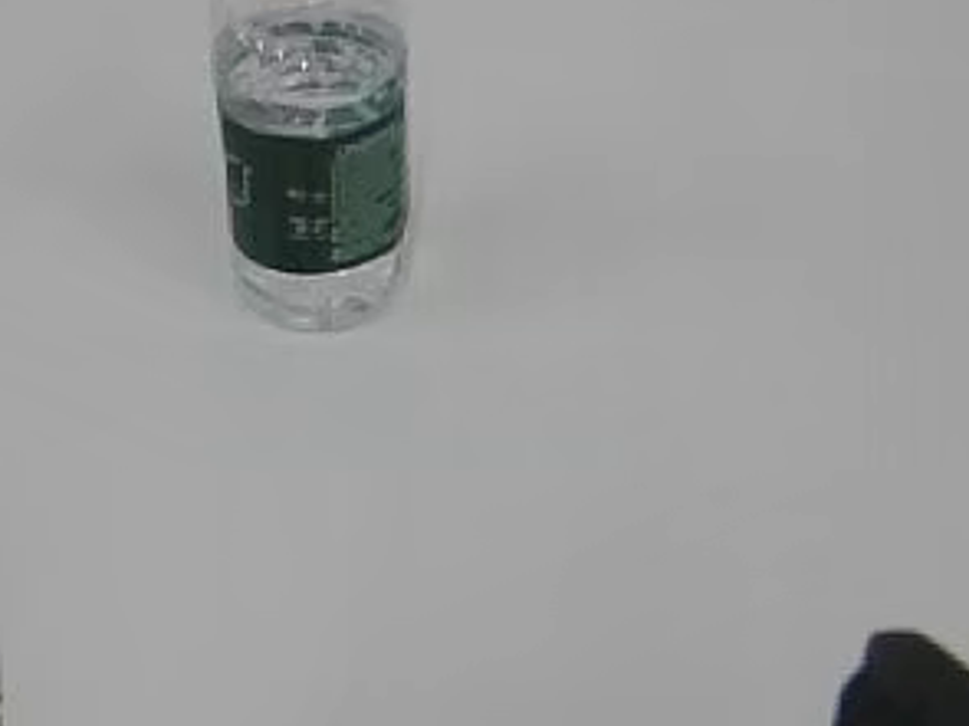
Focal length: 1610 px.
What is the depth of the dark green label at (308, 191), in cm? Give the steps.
True size ≈ 5.5 cm
Endpoints: (231, 196), (405, 186)
Apparent size = sqrt((405 - 231)^2 + (196 - 186)^2) = 174 px
Depth = focal length * true size / apparent size = 1610 * 5.5 / 174 = 50.9 cm
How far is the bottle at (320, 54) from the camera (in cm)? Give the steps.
True size ≈ 5.8 cm
Endpoints: (211, 54), (405, 54)
Apparent size = 405 - 211 = 194 px
Depth = focal length * true size / apparent size = 1610 * 5.8 / 194 = 48.1 cm
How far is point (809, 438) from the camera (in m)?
0.505
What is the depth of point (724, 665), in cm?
44.0
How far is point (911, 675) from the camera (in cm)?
10.7
